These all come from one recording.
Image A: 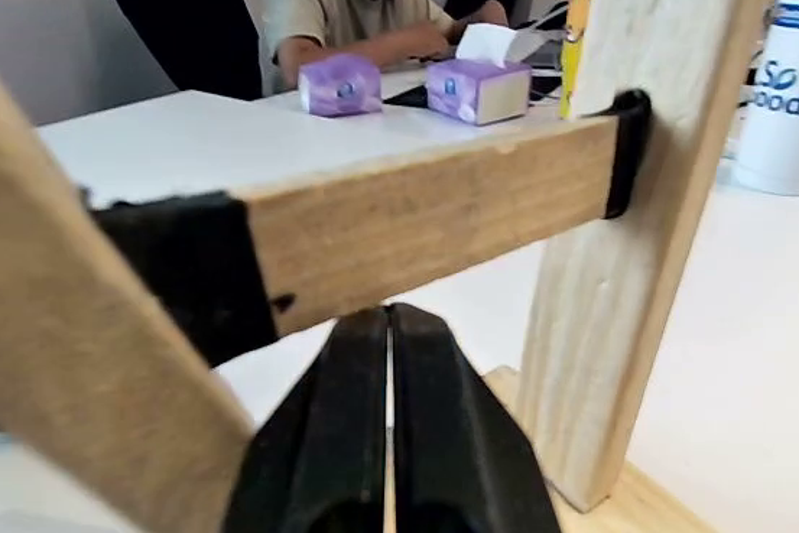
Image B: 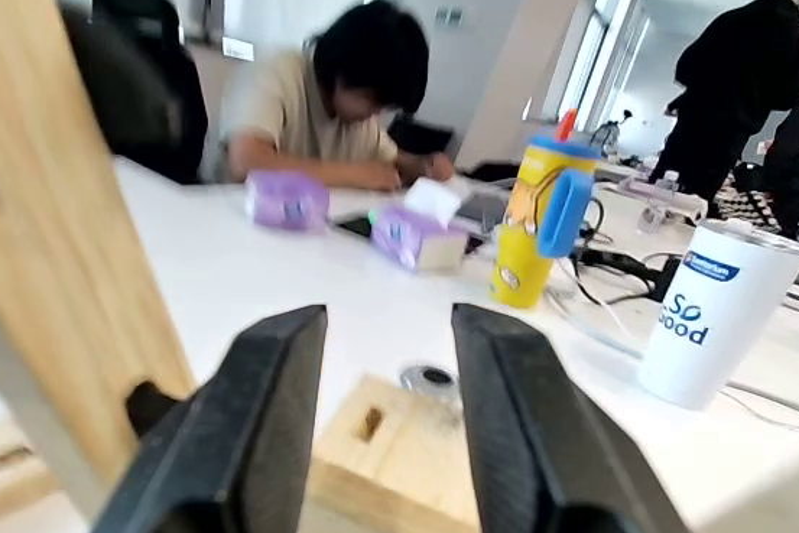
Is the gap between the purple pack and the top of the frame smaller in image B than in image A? No.
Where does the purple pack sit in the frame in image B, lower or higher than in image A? Lower.
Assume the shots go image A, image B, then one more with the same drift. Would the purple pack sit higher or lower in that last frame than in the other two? Lower.
